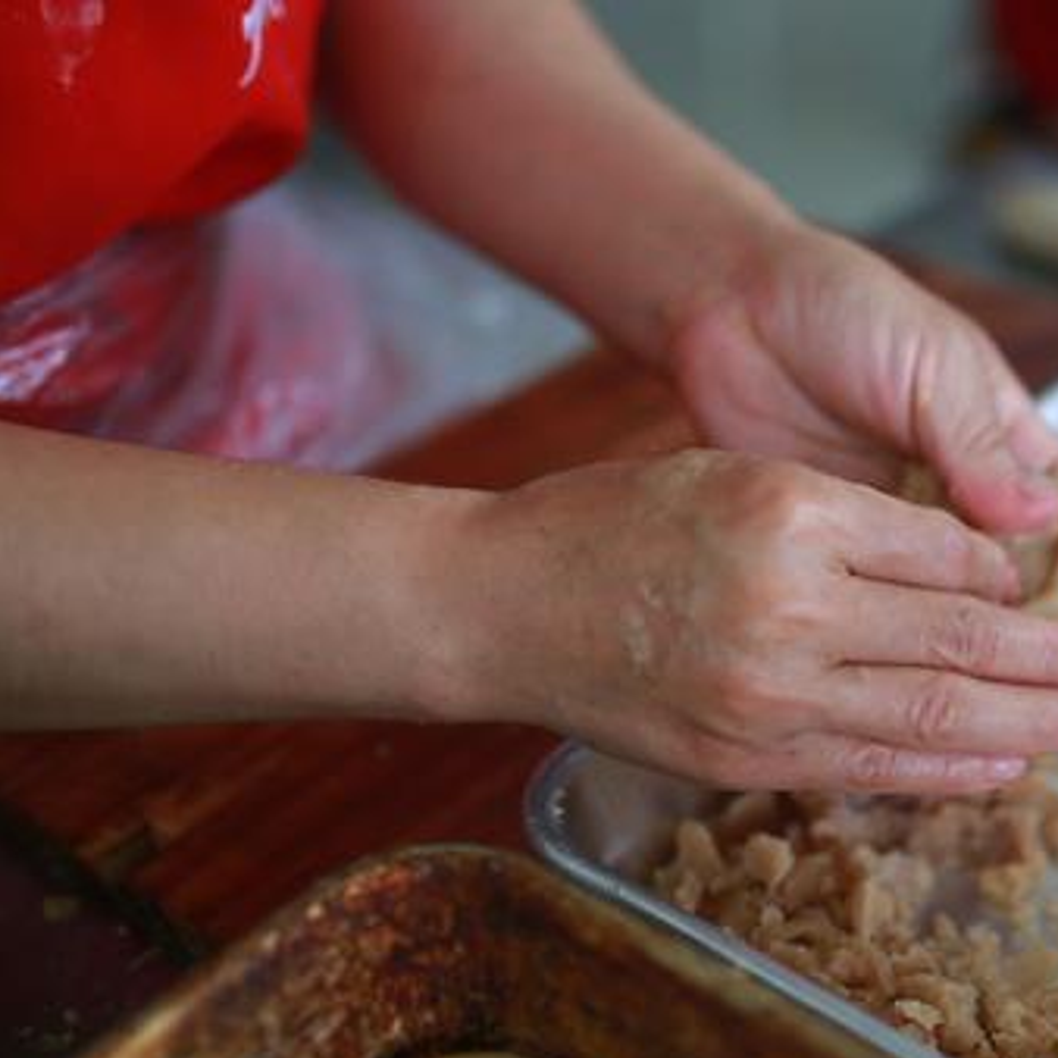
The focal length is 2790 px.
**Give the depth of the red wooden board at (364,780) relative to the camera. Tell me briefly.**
I'd say 739mm.

